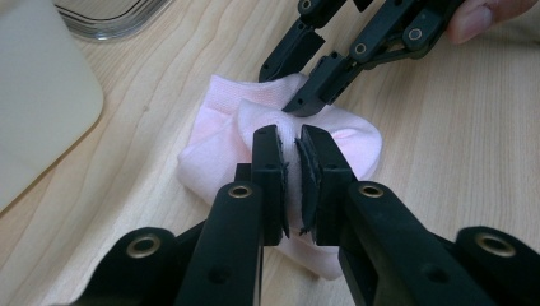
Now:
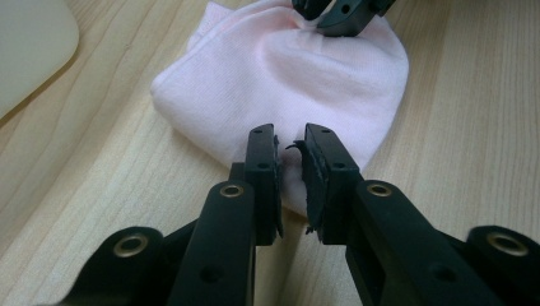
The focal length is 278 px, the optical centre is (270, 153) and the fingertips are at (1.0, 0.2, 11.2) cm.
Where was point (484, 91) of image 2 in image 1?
[457, 152]
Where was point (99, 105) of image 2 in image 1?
[121, 164]
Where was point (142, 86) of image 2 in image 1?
[158, 146]
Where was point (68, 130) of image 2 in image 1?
[93, 188]
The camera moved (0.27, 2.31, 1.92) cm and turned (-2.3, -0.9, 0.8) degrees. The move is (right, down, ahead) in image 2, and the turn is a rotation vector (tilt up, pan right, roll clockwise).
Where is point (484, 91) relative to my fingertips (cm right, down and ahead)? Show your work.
Same point in image 1: (457, 152)
Lens distortion: small
Corrected for the turn = (457, 152) rotated by (2.3, 0.9, -0.8) degrees = (464, 138)
Disparity in y = 138 - 91 = 47 px
Pixels from centre = 138 - 153 = -15 px
Depth = (focal length * move down - pixels from centre * move ahead) / disparity = (278 * 2.31 - (-15) * 1.92) / 47 = (642.18 - (-28.8)) / 47 = 670.98 / 47 = 14.3 cm
Right of the camera: about 11.2 cm
Down from the camera: about -3.2 cm
Offset = (right, down, depth) - fingertips = (11.2, -3.2, 14.3) - (1.0, 0.2, 11.2) = (10.2, -3.4, 3.1) cm
Would the fingertips close on that exact spot? no
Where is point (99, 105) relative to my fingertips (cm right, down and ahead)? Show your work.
Same point in image 1: (121, 164)
Lens distortion: small
Corrected for the turn = (121, 164) rotated by (2.3, 0.9, -0.8) degrees = (127, 155)
Disparity in y = 155 - 105 = 50 px
Pixels from centre = 155 - 153 = 2 px
Depth = (focal length * move down - pixels from centre * move ahead) / disparity = (278 * 2.31 - 2 * 1.92) / 50 = (642.18 - 3.84) / 50 = 638.34 / 50 = 12.8 cm
Right of the camera = (x - centre x) * depth / focal length = (99 - 270) * 12.8 / 278 = -7.9 cm
Down from the camera = (y - centre y) * depth / focal length = (105 - 153) * 12.8 / 278 = -2.2 cm
Offset = (right, down, depth) - fingertips = (-7.9, -2.2, 12.8) - (1.0, 0.2, 11.2) = (-8.9, -2.4, 1.6) cm
Would the fingertips close on that exact spot? no
